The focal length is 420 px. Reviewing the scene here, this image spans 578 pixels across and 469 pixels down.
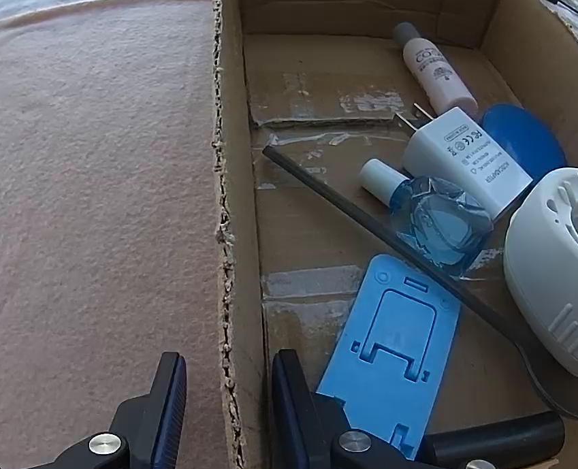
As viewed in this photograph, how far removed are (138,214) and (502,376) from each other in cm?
15.4

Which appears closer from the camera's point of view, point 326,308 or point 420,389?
point 420,389

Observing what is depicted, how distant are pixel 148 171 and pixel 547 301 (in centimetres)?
16.1

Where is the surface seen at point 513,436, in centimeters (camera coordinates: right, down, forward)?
(7.4, 6.2, 10.9)

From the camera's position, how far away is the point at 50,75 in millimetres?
207

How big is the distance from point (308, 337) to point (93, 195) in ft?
0.35

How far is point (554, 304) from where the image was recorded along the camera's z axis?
4.46 inches

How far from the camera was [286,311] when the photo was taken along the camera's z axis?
141 mm

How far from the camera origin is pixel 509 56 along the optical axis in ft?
0.70

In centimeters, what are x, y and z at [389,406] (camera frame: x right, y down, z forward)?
(3.2, 5.1, 11.8)

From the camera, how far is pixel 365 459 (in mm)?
74

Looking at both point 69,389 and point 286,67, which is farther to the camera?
point 286,67

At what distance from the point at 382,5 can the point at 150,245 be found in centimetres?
18.9

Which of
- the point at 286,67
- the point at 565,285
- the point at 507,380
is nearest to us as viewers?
the point at 565,285

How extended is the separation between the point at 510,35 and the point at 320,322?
20.6 cm

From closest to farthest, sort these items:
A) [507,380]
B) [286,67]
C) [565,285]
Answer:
[565,285] < [507,380] < [286,67]

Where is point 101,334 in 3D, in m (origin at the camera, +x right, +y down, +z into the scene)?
(-0.065, 0.035, 0.134)

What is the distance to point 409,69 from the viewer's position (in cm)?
21.8

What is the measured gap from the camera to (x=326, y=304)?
0.471 ft

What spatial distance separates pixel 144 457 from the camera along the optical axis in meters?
0.07

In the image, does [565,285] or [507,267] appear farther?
[507,267]

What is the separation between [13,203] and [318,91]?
0.504 ft

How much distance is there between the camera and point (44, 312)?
0.446 feet
